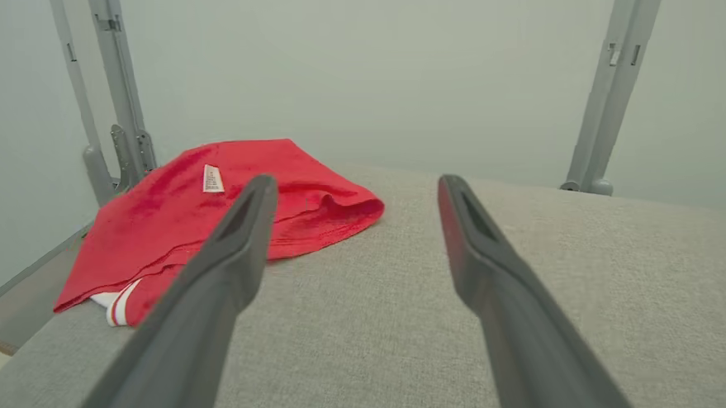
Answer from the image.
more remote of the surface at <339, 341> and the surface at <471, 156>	The surface at <471, 156>
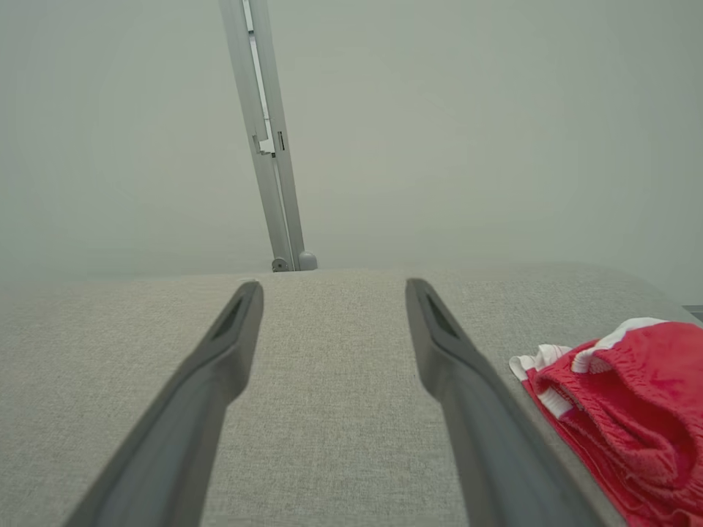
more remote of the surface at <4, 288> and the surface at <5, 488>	The surface at <4, 288>
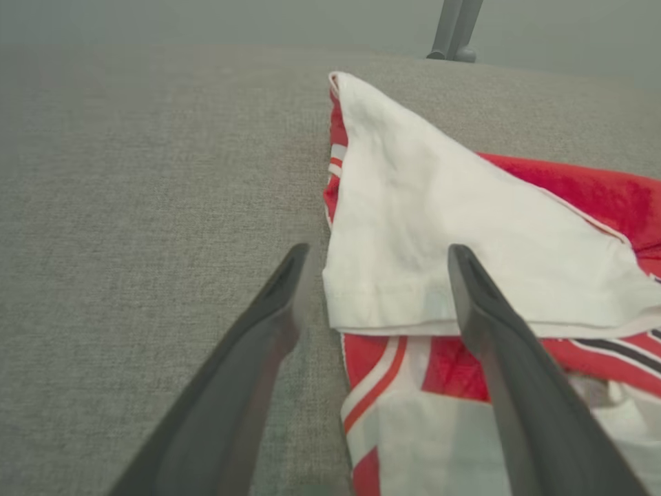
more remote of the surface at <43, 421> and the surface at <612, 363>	The surface at <43, 421>
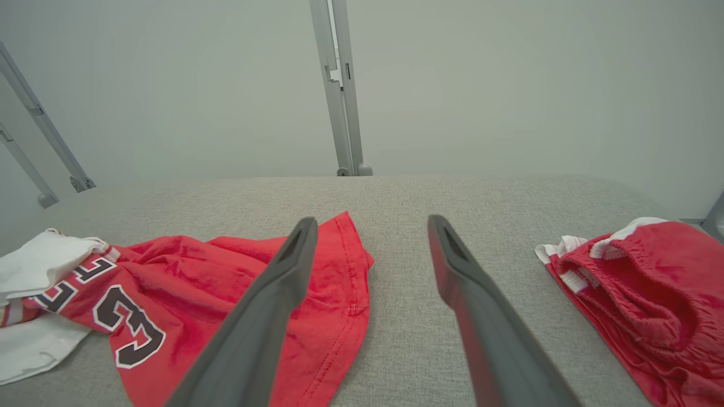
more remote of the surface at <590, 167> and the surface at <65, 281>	The surface at <590, 167>
